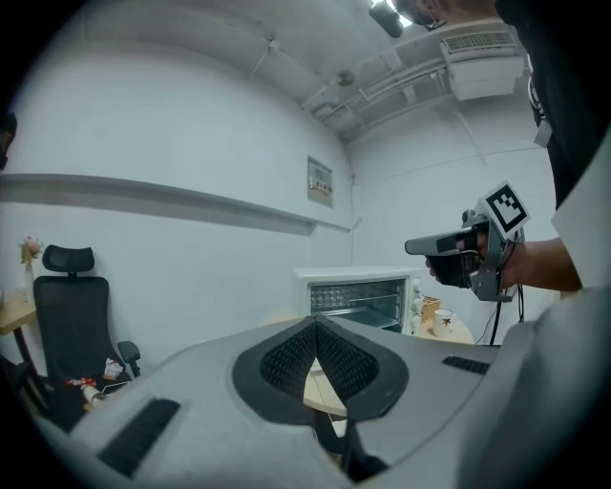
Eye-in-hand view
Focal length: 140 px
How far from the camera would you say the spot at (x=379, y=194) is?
Maybe 5.6 feet.
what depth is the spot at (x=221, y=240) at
About 3.2 feet from the camera.
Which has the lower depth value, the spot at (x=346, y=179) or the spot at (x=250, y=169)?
Pretty sure it's the spot at (x=250, y=169).
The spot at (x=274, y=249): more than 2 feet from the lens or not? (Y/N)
Y.
